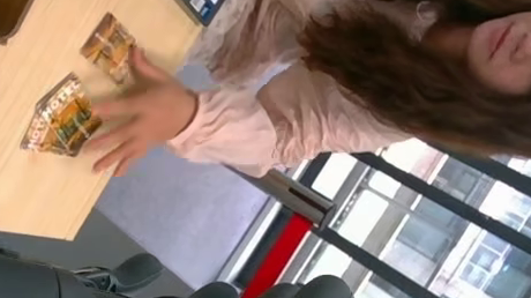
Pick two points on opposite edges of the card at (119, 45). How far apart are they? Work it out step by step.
Actual size ≈ 5.0 cm
Endpoints: (101, 68), (130, 34)
Apparent size = sqrt((130 - 101)^2 + (68 - 34)^2) = 45 px
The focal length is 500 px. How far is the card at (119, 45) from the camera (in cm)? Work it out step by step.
Depth = focal length * actual size / apparent size = 500 * 5.0 / 45 = 55.6 cm
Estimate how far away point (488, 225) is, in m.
2.847
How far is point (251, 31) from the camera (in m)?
0.739
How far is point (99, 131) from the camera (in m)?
0.597
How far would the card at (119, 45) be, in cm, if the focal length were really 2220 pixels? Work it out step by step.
Depth = focal length * actual size / apparent size = 2220 * 5.0 / 45 = 246.7 cm
